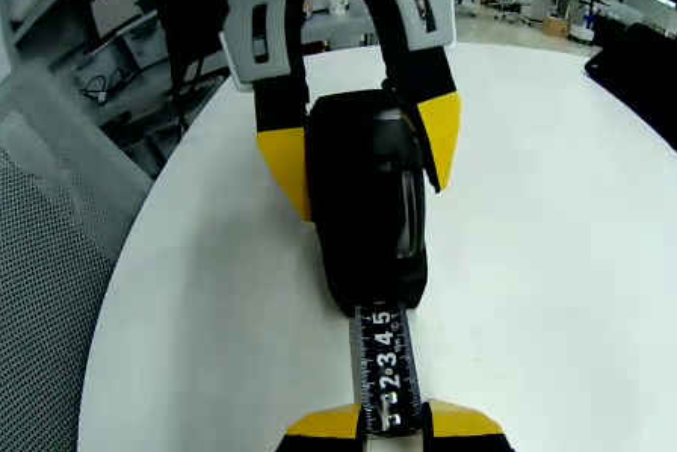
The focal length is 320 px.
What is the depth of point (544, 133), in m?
0.253
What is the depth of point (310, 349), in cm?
14.5
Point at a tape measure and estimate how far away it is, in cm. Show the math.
Pixel: (384, 366)
Endpoints: (356, 374), (414, 365)
Span in the image = √((414 − 356)² + (374 − 365)²) = 59 px
Real span ≈ 2.4 cm
Distance from the camera = focal length × real span ÷ span in the image = 320 × 2.4 ÷ 59 = 13.0 cm
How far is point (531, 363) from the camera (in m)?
0.134
